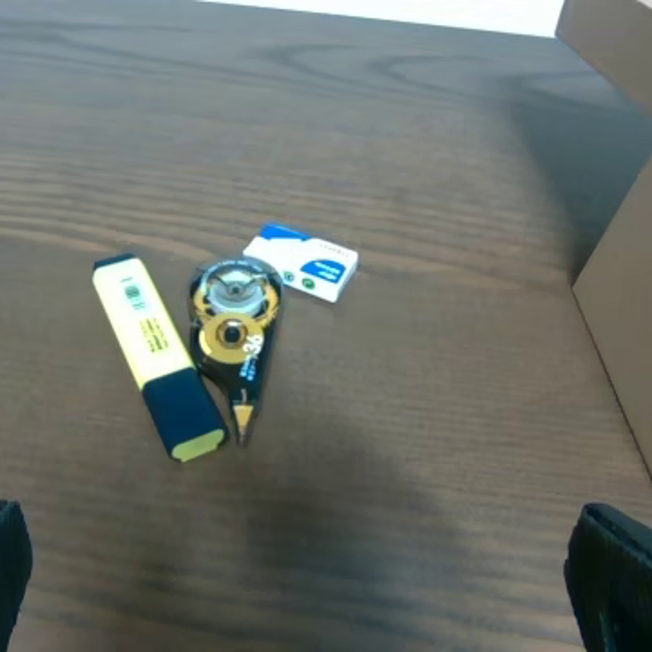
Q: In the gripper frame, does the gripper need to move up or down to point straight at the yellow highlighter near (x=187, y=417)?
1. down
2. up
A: 1
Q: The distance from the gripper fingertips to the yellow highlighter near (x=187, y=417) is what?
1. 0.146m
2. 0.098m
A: 1
